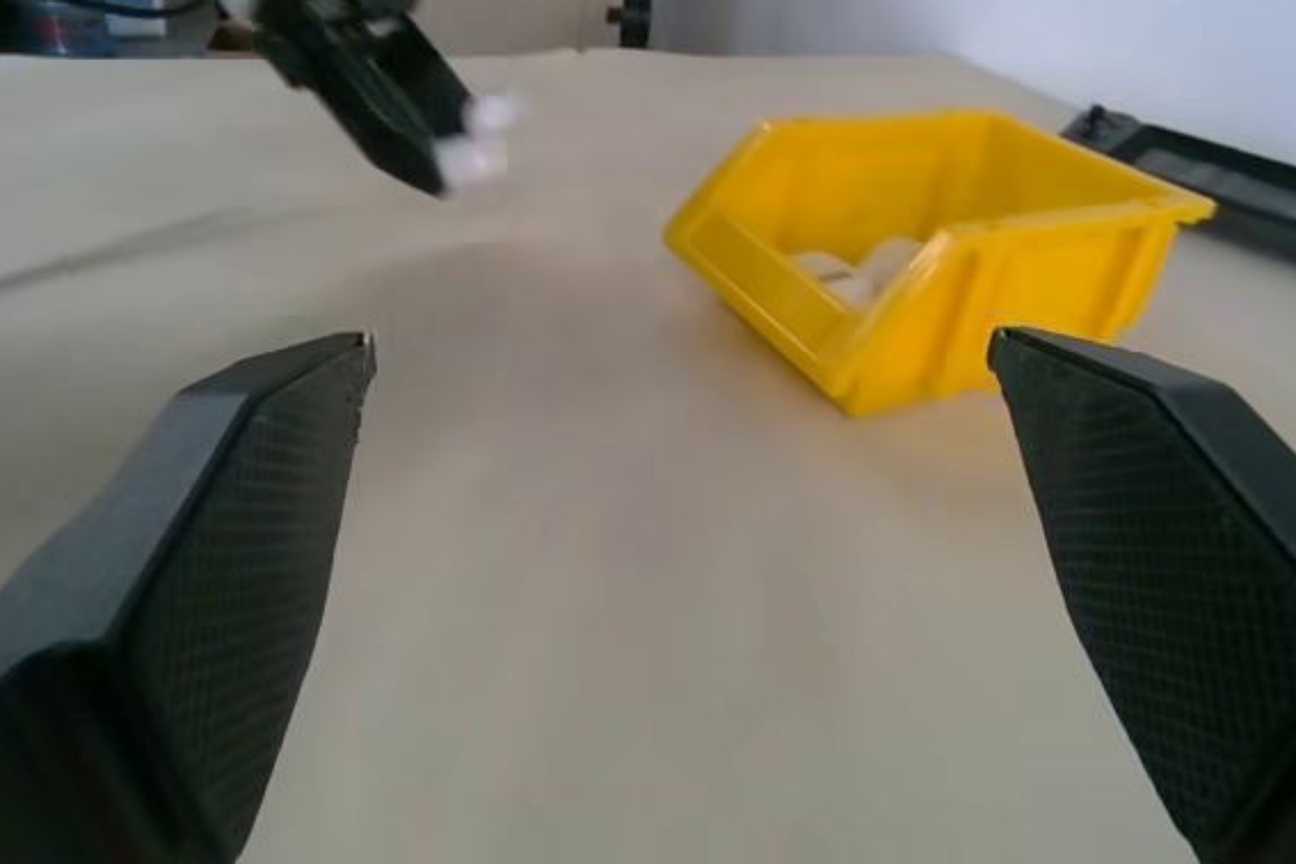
Input: Does the bin located at [1043, 234] fit in 10 centimetres of space side to side?
Output: No
Input: depth from camera for the bin located at [1043, 234]
[cm] Roughly is fine. Don't use digits.
Output: Thirty-two centimetres
